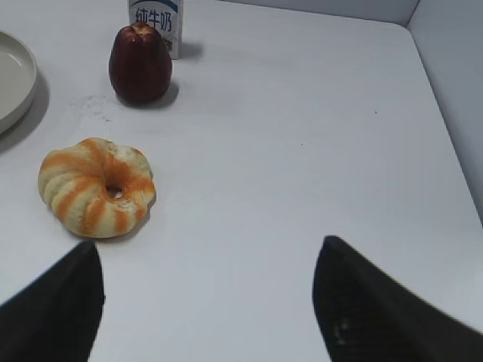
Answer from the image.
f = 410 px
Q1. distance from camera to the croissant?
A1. 37.5 centimeters

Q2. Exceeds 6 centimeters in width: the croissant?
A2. yes

